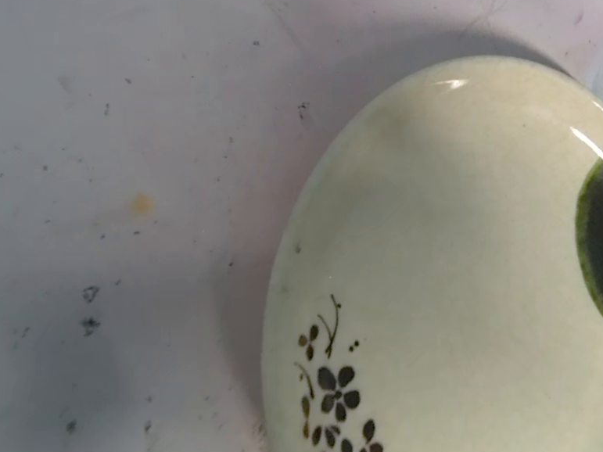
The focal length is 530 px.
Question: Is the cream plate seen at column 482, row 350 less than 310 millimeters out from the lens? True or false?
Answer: True.

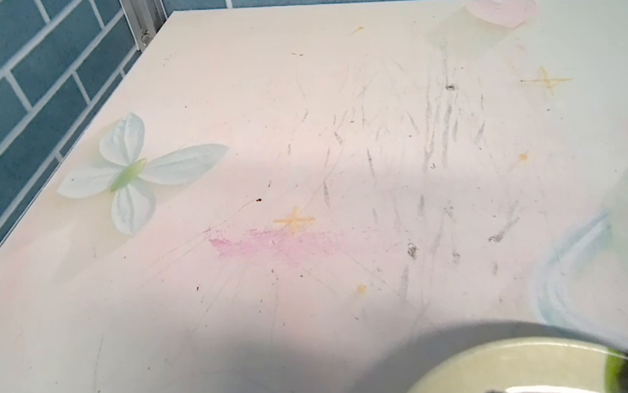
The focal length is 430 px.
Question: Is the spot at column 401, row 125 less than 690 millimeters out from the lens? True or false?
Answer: True.

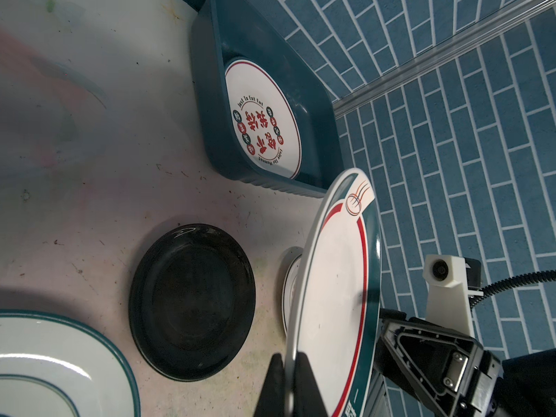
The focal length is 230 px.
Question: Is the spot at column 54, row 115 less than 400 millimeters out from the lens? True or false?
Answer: True.

